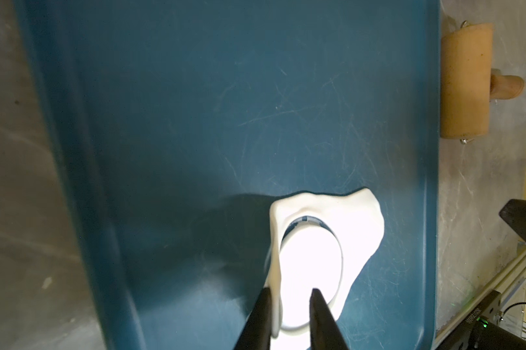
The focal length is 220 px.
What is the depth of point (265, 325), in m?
0.074
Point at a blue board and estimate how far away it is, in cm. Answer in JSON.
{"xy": [222, 100], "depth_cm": 11.4}
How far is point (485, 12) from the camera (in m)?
0.276
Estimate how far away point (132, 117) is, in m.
0.096
